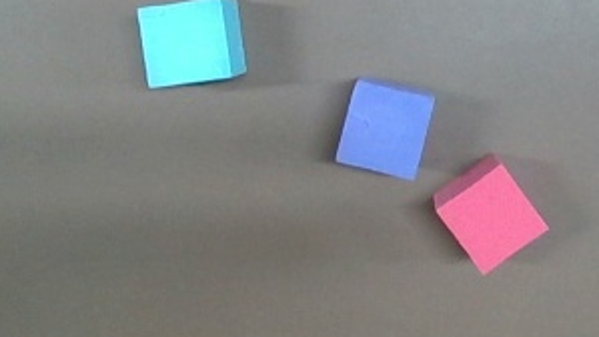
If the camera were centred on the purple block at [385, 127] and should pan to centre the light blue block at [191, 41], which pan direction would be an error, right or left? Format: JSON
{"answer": "right"}
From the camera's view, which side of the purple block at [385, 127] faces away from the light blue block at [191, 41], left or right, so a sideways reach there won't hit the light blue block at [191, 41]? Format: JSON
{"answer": "right"}
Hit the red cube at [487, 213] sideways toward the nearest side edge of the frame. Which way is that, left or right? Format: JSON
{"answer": "right"}
